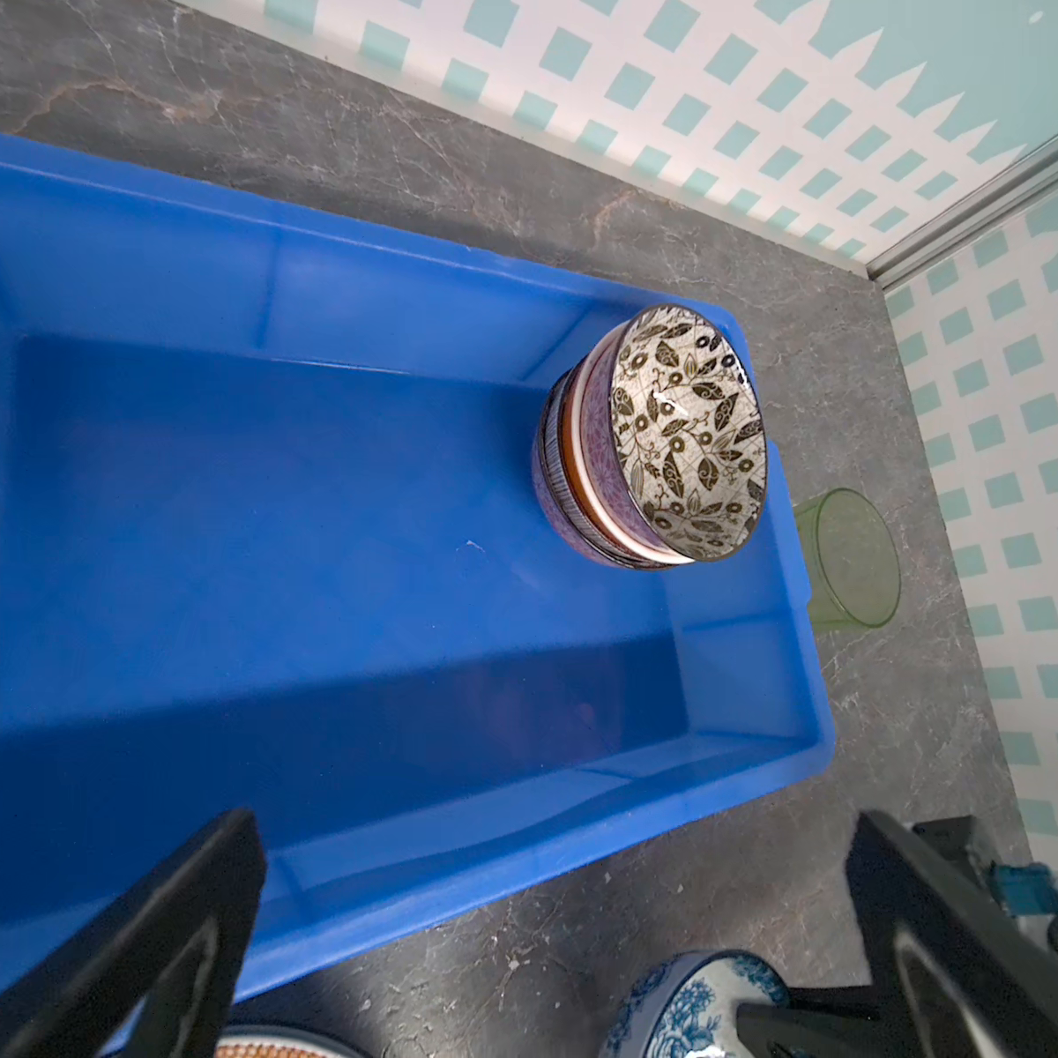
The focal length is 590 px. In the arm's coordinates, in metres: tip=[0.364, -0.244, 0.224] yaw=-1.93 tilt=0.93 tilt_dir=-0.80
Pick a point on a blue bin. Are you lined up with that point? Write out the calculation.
Blue bin: pixel (171, 567)
Spot straight below the gripper: (307, 781)
Gap right in the picture ≈ -0.067 m
Gap up in the picture ≈ 0.082 m
Picture right, in the arm's axes = (cos(yaw), sin(yaw)) = (cos(-1.93), sin(-1.93)) = (-0.352, -0.936)
Picture up, in the arm's axes = (-sin(yaw), cos(yaw)) = (0.936, -0.352)
Move = gap right × picture right + gap up × picture up = -0.067 × (-0.352, -0.936) + 0.082 × (0.936, -0.352) = (0.100, 0.034) m
Goal = tip + move = (0.364, -0.244) + (0.100, 0.034) = (0.464, -0.210) m
Length of the move = √(0.100² + 0.034²) = 0.106 m
Lined up (within 0.02 m)? 0.106 ≥ 0.02, so no
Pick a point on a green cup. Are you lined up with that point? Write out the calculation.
Green cup: pixel (853, 570)
Spot straight below the gripper: (307, 781)
Gap right in the picture ≈ 0.285 m
Gap up in the picture ≈ 0.105 m
Picture right, in the arm's axes = (cos(yaw), sin(yaw)) = (cos(-1.93), sin(-1.93)) = (-0.352, -0.936)
Picture up, in the arm's axes = (-sin(yaw), cos(yaw)) = (0.936, -0.352)
Move = gap right × picture right + gap up × picture up = 0.285 × (-0.352, -0.936) + 0.105 × (0.936, -0.352) = (-0.002, -0.304) m
Goal = tip + move = (0.364, -0.244) + (-0.002, -0.304) = (0.362, -0.548) m
Length of the move = √((-0.002)² + (-0.304)²) = 0.304 m
Lined up (within 0.02 m)? 0.304 ≥ 0.02, so no
